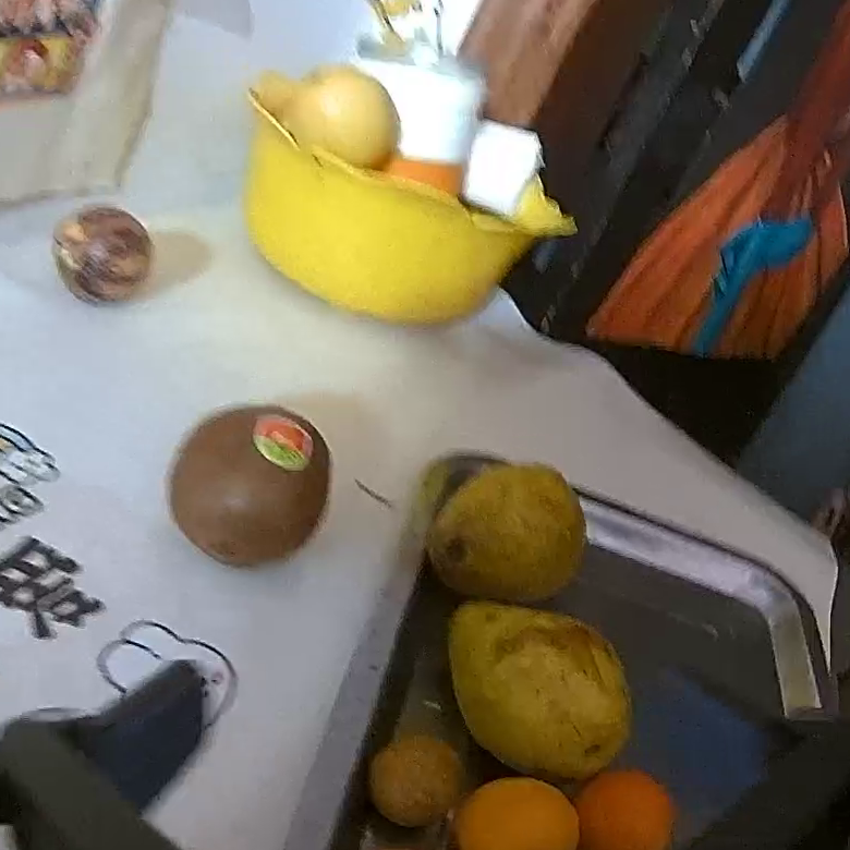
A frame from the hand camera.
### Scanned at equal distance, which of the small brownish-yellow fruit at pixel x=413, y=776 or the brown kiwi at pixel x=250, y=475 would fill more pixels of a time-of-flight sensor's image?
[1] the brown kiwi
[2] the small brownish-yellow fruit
1

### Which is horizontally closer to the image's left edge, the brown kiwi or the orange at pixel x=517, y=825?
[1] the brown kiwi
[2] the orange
1

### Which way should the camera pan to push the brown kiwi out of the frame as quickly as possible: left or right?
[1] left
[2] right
2

